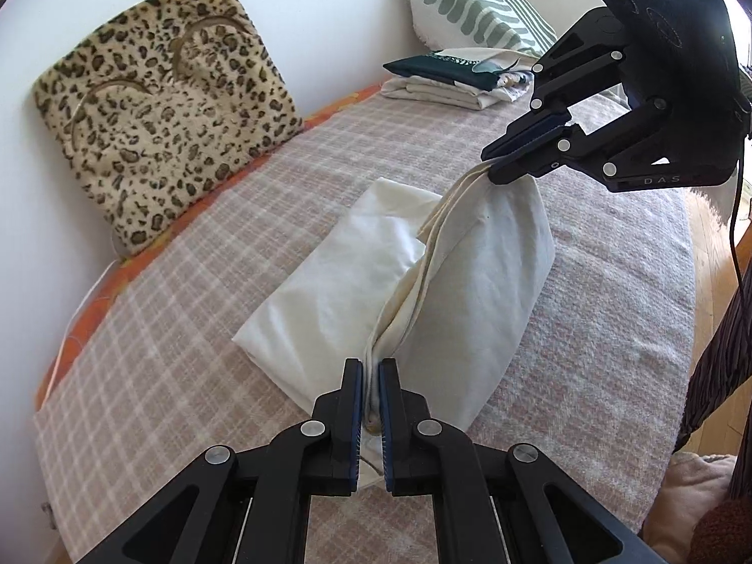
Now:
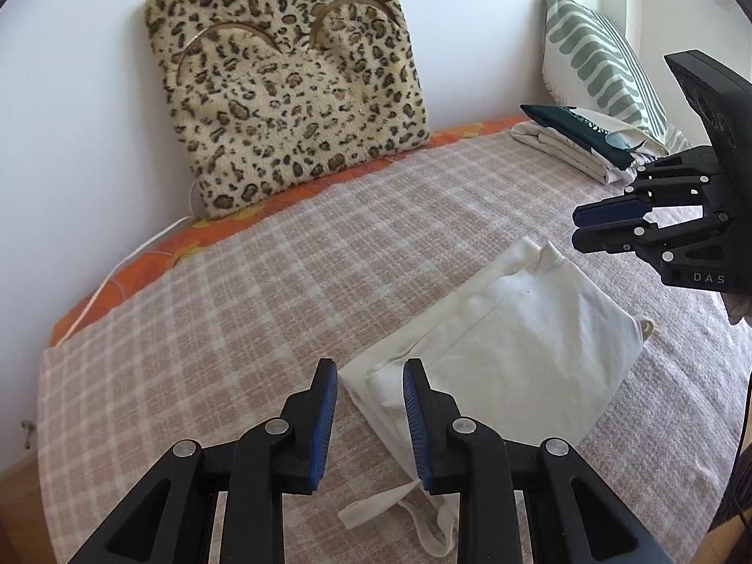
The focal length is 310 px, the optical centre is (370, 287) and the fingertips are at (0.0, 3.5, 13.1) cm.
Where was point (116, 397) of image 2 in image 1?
[93, 426]
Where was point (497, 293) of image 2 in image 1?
[355, 235]
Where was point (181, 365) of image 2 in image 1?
[131, 378]
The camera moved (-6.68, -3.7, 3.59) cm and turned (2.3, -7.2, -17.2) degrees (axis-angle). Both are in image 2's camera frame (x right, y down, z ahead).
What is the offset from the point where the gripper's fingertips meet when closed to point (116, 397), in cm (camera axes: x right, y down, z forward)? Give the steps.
Match in image 1: (93, 426)
Lens distortion: too large to triangulate
Depth by eye ≈ 21.1 cm
Right of the camera ≈ -24.7 cm
Down from the camera ≈ 10.7 cm
From the fingertips = (right, down, depth) - fingertips = (-24.7, 10.7, 21.1) - (0.0, 3.5, 13.1) = (-24.7, 7.2, 8.0) cm
Between the fingers? no
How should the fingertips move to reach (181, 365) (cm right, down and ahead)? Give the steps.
Match in image 1: (131, 378)
Lens distortion: too large to triangulate
Depth by eye ≈ 23.1 cm
Right of the camera ≈ -16.8 cm
Down from the camera ≈ 6.9 cm
From the fingertips = (right, down, depth) - fingertips = (-16.8, 6.9, 23.1) - (0.0, 3.5, 13.1) = (-16.8, 3.4, 10.0) cm
Between the fingers? no
